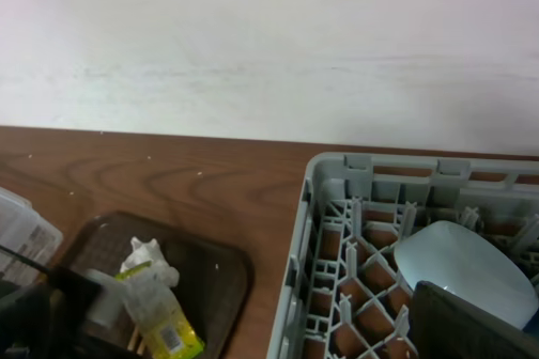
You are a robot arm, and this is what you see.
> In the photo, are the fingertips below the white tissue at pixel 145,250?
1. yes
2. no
1.
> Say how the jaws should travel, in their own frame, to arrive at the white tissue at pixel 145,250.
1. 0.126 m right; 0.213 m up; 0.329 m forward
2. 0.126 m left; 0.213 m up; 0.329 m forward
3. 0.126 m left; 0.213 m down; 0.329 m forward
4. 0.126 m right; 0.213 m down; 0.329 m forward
3.
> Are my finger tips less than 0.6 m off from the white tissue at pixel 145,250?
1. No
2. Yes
2.
